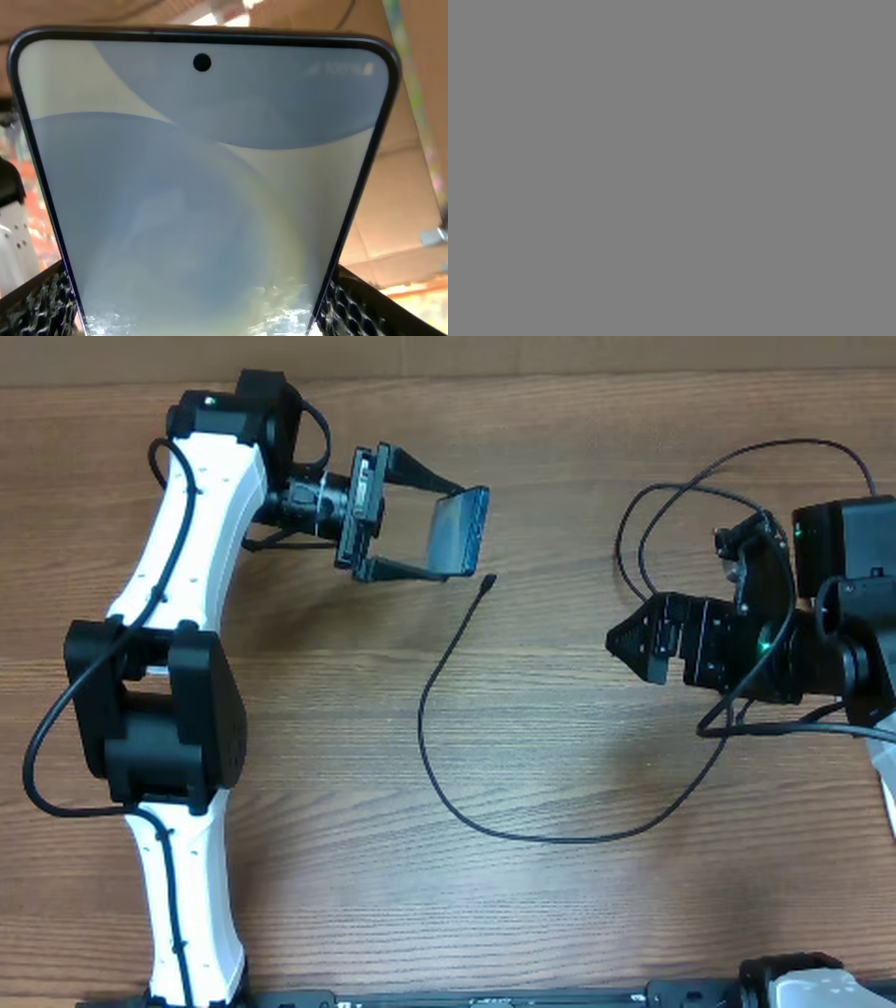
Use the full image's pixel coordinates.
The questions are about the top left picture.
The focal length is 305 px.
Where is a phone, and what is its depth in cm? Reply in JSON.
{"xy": [203, 187], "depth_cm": 6.9}
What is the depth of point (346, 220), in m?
0.074
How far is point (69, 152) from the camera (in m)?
0.066
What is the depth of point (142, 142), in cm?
6.4
